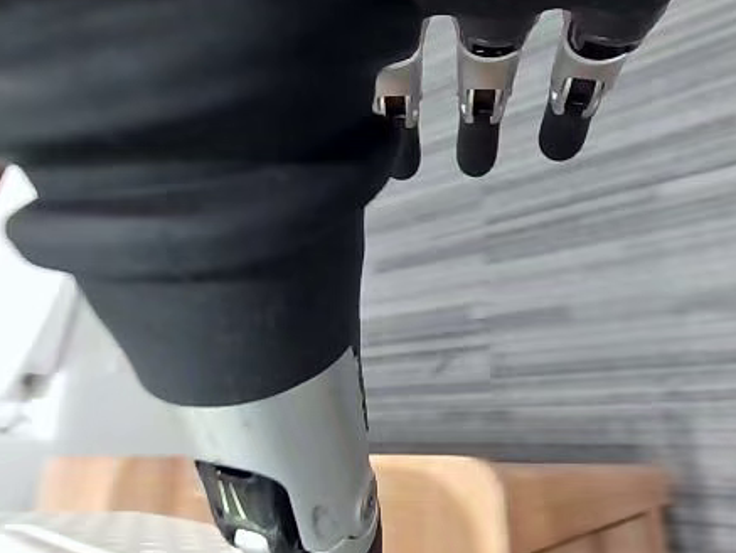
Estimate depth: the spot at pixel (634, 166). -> approx. 58.6cm
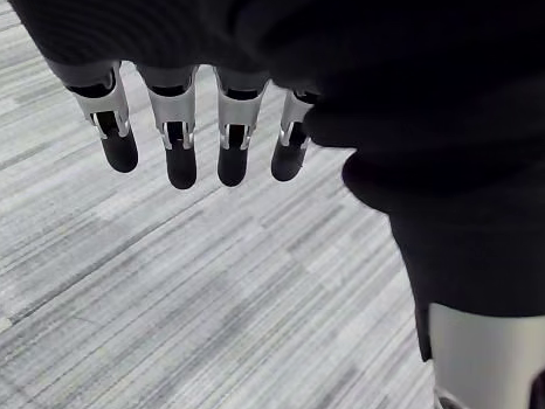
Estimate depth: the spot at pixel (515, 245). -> approx. 5.9cm
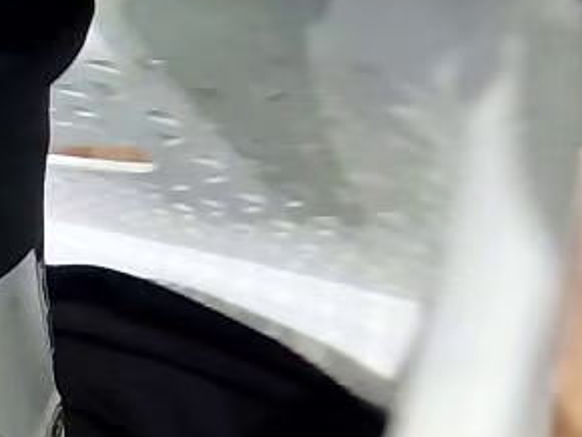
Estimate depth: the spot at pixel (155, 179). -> approx. 15.3cm
